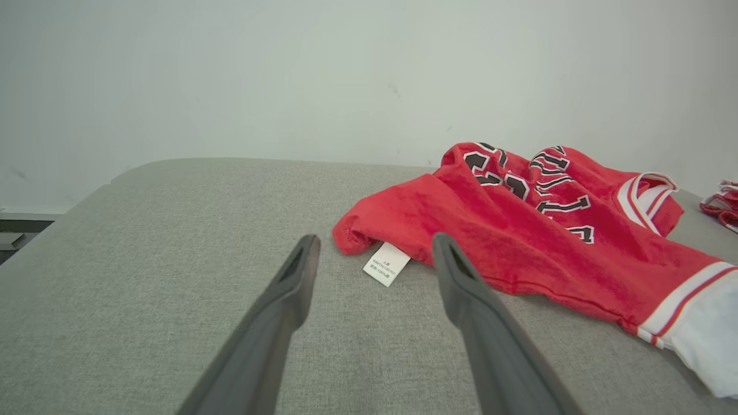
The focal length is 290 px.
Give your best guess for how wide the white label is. Measured across, the white label comes to 24 millimetres.
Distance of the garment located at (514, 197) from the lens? The garment located at (514, 197) appears at a camera distance of 256 millimetres.
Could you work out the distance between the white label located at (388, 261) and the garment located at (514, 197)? The 3D distance between the white label located at (388, 261) and the garment located at (514, 197) comes to 130 millimetres.
